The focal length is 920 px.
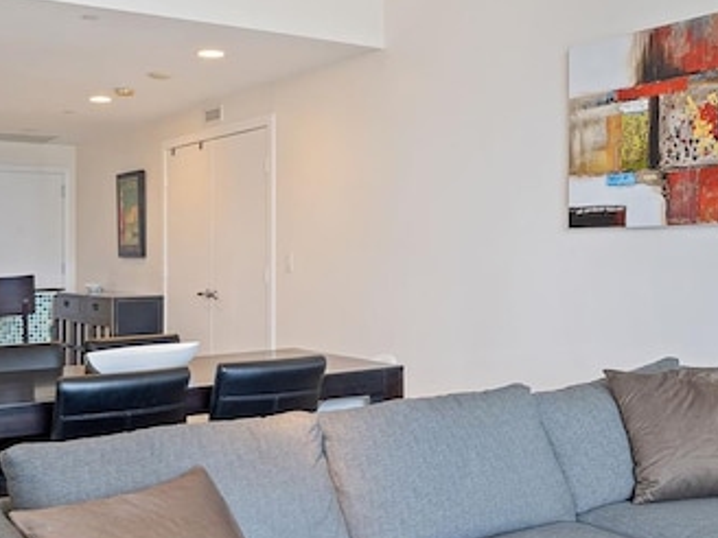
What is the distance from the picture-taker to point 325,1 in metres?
5.00

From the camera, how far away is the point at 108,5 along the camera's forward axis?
14.0 ft

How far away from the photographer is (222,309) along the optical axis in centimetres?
678

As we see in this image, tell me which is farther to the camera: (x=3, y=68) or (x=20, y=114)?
(x=20, y=114)

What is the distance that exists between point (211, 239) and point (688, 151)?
13.5 feet

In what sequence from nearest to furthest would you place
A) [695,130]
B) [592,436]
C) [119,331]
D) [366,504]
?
[366,504] < [592,436] < [695,130] < [119,331]

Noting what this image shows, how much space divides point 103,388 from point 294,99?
3578 millimetres

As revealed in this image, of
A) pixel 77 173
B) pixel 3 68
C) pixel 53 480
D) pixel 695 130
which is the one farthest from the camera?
pixel 77 173

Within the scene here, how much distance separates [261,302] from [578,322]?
9.09 ft

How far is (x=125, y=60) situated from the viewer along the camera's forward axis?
5399mm

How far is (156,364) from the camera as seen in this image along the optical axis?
3.18m

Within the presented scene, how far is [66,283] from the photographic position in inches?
375

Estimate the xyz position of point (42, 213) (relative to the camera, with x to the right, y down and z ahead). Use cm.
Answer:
(-326, -57, 943)

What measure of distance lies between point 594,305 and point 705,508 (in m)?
1.42

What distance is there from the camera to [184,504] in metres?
1.95

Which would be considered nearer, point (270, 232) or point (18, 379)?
point (18, 379)

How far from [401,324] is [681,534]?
8.78ft

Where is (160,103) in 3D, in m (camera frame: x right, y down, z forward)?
(-1.52, -1.26, 7.05)

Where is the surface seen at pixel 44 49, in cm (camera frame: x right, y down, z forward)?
(-173, -121, 508)

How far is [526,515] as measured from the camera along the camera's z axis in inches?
102

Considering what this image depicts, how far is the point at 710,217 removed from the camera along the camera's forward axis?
3.51 meters

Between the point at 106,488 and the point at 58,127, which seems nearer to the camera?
the point at 106,488

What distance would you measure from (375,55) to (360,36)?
18cm
